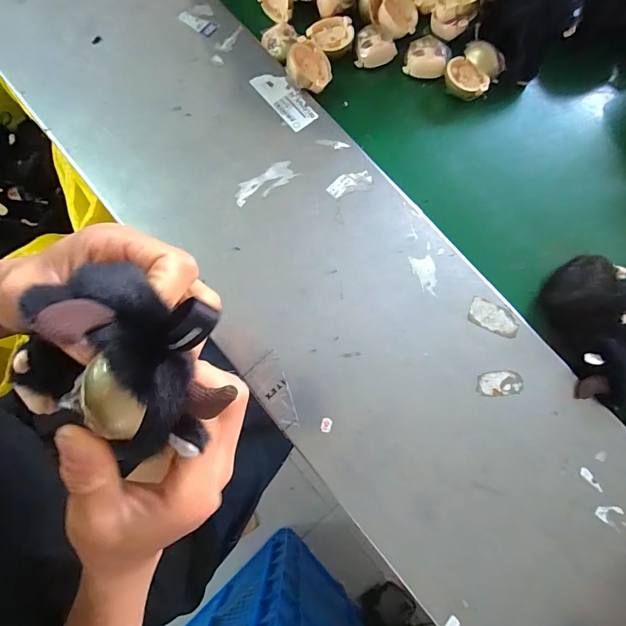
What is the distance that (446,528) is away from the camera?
317 mm

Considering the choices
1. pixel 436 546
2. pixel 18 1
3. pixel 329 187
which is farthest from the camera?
pixel 18 1

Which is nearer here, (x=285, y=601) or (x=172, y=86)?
(x=172, y=86)

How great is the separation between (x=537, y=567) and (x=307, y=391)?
0.245m

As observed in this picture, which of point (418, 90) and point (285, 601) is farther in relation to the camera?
point (285, 601)

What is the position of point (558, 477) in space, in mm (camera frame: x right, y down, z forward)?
(215, 144, 325)

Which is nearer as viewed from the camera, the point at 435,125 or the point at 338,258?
the point at 338,258

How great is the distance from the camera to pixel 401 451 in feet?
1.079

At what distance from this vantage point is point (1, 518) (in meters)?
0.270

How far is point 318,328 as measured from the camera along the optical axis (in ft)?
1.143

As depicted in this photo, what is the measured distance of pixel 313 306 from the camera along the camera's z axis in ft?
1.153

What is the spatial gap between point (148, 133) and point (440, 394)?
1.287ft

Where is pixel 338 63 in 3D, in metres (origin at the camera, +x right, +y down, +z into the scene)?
(0.030, -0.286, 0.425)

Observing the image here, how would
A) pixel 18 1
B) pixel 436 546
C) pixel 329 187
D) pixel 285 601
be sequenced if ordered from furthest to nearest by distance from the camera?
1. pixel 285 601
2. pixel 18 1
3. pixel 329 187
4. pixel 436 546

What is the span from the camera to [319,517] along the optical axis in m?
0.967

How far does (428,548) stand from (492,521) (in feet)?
0.199

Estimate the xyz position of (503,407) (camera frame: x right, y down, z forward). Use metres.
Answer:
(0.173, 0.086, 0.337)

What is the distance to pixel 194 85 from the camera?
1.300ft

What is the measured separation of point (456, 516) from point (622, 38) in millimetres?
535

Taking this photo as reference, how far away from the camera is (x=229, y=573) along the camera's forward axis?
3.041 ft

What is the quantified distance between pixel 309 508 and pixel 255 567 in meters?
0.178

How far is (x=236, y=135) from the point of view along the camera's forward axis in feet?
1.288

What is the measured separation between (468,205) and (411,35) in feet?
0.706
